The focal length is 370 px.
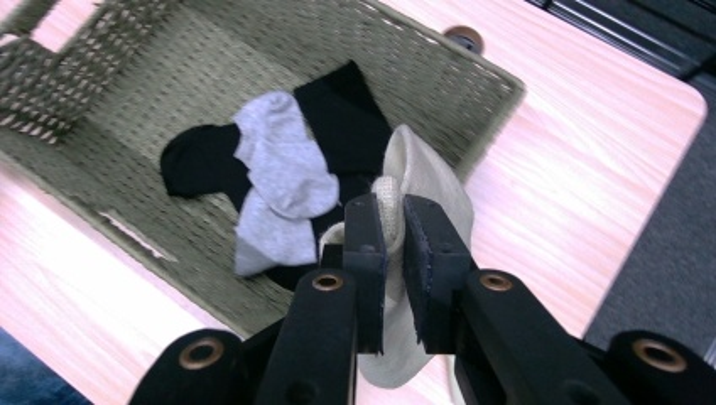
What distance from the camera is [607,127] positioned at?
37.4 centimetres

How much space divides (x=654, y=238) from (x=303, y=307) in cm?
118.4

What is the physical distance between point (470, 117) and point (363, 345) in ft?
0.97

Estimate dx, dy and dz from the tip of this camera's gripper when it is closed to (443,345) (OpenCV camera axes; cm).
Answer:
(1.0, 2.5, -3.1)

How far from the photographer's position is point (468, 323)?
7.2 cm

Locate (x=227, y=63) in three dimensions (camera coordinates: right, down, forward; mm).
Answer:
(-143, -153, 403)

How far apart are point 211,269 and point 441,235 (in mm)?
302

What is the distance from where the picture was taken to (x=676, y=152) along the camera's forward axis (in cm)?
36.6

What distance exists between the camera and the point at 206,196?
0.38 metres

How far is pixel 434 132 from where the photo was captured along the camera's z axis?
375 millimetres

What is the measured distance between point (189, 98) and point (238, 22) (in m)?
0.10

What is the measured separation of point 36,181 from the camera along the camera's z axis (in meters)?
0.27

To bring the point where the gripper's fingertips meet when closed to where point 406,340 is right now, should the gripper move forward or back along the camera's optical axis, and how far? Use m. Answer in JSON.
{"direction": "forward", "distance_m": 0.018}

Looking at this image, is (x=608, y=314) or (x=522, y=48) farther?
(x=608, y=314)

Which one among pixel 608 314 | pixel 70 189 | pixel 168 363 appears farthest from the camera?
pixel 608 314

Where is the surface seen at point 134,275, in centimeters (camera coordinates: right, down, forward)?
(-22.8, 7.5, 37.3)

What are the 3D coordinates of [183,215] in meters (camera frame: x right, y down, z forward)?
(-0.179, 0.013, 0.375)

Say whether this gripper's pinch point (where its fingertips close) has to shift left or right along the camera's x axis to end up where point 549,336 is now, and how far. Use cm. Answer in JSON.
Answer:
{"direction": "right", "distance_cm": 2.1}

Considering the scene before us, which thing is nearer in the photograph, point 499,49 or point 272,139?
point 272,139

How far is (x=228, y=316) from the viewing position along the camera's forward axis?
0.25 metres

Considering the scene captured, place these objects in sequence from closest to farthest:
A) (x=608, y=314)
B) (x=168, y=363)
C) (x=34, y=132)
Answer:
(x=168, y=363)
(x=34, y=132)
(x=608, y=314)

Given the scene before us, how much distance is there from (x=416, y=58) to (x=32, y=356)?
18.90 inches

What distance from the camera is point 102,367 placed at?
14.20 inches

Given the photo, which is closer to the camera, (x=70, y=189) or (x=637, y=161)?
(x=70, y=189)

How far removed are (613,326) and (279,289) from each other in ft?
3.12

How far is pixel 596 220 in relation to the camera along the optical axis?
35.9 centimetres

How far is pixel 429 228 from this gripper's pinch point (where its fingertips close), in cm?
2.7
